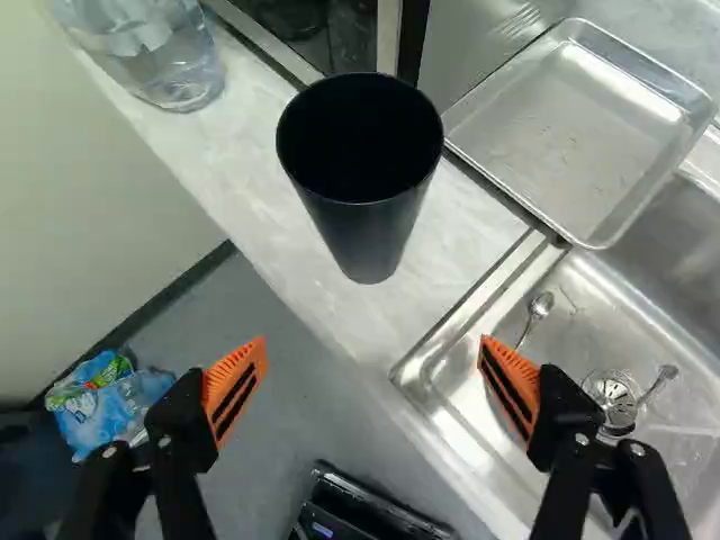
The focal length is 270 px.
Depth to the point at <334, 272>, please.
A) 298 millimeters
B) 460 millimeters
A)
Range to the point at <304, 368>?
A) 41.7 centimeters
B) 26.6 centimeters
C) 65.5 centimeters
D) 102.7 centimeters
D)
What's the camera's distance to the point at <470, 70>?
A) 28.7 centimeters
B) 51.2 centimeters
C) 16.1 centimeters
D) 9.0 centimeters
A)
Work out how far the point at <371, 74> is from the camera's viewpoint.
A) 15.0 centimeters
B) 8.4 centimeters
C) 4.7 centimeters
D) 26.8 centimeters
A)
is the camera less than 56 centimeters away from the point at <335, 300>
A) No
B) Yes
B)
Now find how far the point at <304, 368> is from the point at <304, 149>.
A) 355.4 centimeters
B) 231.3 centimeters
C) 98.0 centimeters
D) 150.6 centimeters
C)
